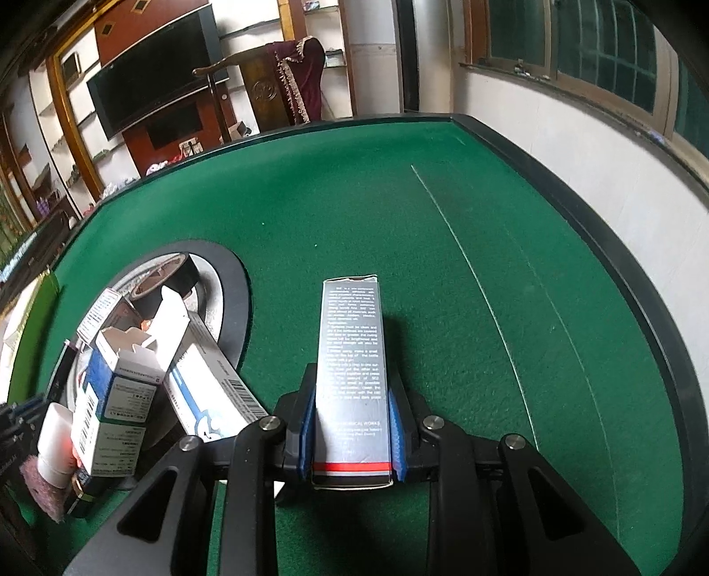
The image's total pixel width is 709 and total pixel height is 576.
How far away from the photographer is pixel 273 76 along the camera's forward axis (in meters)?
0.726

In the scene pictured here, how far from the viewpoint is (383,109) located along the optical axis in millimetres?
1591

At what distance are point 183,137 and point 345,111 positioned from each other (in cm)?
130.2

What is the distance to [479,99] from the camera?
1168mm

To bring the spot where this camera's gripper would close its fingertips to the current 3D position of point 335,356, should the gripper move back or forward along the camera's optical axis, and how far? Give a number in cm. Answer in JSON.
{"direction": "back", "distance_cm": 2.4}

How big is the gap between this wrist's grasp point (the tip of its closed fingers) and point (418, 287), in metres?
0.070

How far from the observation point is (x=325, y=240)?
0.205 m

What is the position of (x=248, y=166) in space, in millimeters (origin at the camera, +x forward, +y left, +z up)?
(335, 146, 191)

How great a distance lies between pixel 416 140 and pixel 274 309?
31.9cm

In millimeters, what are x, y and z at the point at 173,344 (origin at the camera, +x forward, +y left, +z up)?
(123, 95, -23)

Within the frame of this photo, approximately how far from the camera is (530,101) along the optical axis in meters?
0.782

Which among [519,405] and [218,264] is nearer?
[519,405]

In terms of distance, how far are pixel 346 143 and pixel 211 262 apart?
26.0 centimetres

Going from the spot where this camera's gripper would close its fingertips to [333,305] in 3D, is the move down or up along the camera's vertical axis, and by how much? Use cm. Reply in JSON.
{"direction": "up", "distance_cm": 3.5}

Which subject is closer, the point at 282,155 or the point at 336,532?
the point at 336,532

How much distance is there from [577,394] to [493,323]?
6.8cm

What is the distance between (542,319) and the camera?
0.458 feet

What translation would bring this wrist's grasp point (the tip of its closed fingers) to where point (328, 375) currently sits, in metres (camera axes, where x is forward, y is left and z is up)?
(-0.029, 0.010, 0.009)

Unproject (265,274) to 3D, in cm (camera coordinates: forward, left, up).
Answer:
(18.8, 6.1, 1.9)

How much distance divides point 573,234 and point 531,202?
56 mm

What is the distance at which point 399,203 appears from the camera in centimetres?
22.7

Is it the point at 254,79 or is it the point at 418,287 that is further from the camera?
the point at 254,79

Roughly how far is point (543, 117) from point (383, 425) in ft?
4.383

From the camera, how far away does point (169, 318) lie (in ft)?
0.425

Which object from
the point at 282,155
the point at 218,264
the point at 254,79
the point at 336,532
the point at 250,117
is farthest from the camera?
the point at 250,117

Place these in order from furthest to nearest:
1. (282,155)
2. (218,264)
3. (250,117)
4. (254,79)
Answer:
(250,117) → (254,79) → (282,155) → (218,264)

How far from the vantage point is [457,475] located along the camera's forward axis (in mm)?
56
